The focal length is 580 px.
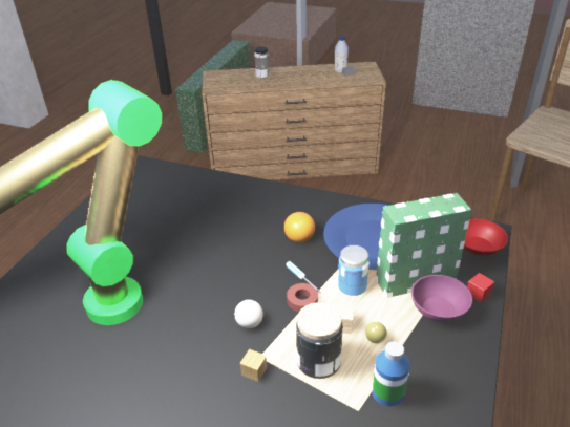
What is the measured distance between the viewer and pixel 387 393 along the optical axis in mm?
992

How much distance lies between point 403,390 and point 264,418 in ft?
0.817

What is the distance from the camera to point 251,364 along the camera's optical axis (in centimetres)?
105.3

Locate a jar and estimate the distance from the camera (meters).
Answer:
(353, 271), 1.180 meters

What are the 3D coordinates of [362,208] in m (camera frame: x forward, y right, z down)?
(1.455, 0.196, -0.013)

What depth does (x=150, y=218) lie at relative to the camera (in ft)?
4.821

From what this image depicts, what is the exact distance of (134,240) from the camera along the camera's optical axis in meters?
1.401

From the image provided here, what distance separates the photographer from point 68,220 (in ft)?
4.826

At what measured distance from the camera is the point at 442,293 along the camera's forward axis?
121.7 cm

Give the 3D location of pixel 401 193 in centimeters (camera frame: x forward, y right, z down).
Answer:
(290.5, 58.7, -10.0)

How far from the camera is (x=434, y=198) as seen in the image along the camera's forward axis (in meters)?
1.163

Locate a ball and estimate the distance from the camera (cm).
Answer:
[249, 314], 113.4 cm

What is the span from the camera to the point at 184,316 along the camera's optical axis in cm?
120.0

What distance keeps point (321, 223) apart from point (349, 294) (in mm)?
262

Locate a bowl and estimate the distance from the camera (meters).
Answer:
(441,298), 1.213 meters

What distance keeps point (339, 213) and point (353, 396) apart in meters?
0.522

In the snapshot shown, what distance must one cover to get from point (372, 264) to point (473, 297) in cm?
22.7
